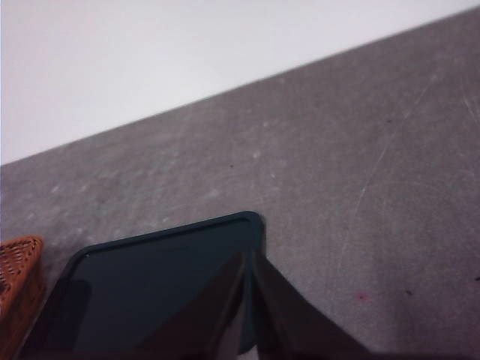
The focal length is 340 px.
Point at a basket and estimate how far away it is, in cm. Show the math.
Pixel: (22, 285)
Opposite edges: (22, 237), (22, 340)
Apparent size = 340 - 237 = 103 px
Actual size ≈ 12.0 cm
Distance from the camera = focal length × actual size / apparent size = 340 × 12.0 / 103 = 39.6 cm
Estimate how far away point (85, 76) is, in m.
0.721
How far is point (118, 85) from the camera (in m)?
0.732
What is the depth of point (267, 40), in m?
0.667
